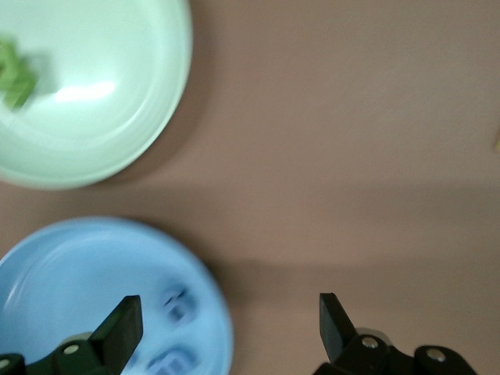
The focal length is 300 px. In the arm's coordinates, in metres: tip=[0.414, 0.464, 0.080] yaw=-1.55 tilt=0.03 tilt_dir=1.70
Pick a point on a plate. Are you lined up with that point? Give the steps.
Plate: pixel (110, 60)
Going straight down, the gripper lands at: (241, 248)
Error right in the picture ≈ -0.097 m
Error up in the picture ≈ 0.150 m
Picture right, in the arm's axes = (cos(yaw), sin(yaw)) = (cos(-1.55), sin(-1.55)) = (0.021, -1.000)
Picture up, in the arm's axes = (-sin(yaw), cos(yaw)) = (1.000, 0.021)
Move = error right × picture right + error up × picture up = -0.097 × (0.021, -1.000) + 0.150 × (1.000, 0.021) = (0.148, 0.100) m
New position = tip + move = (0.414, 0.464) + (0.148, 0.100) = (0.562, 0.564) m
Distance to move = √(0.148² + 0.100²) = 0.179 m
Lined up (within 0.02 m)? 0.179 ≥ 0.02, so no
